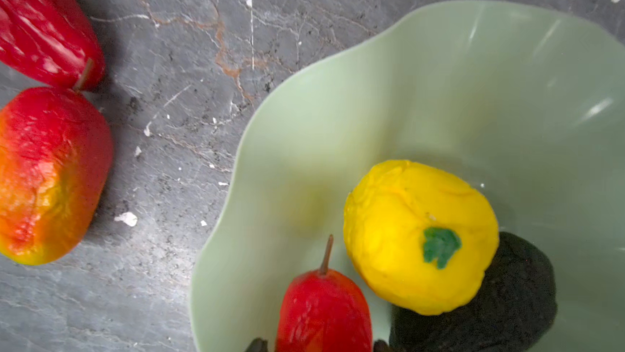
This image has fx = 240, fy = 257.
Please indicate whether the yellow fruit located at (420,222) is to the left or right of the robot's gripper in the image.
Right.
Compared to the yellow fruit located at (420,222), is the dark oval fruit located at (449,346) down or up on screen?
Down.
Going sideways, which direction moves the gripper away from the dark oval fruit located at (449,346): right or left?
Left.
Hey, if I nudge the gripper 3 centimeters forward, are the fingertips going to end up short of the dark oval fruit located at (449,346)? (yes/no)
No.
